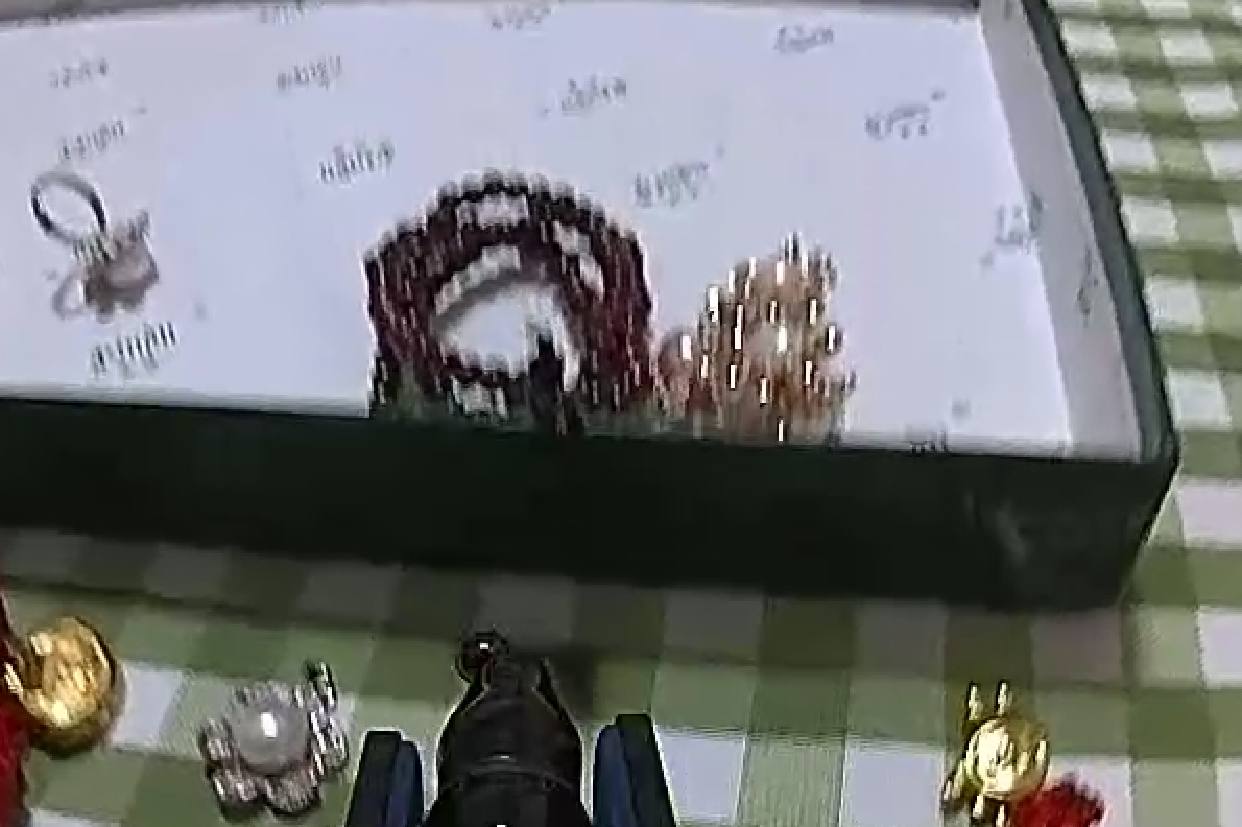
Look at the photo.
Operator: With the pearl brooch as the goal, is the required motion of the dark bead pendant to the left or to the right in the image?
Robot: left
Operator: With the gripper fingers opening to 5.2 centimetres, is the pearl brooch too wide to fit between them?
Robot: no
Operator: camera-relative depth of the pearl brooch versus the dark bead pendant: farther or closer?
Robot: farther
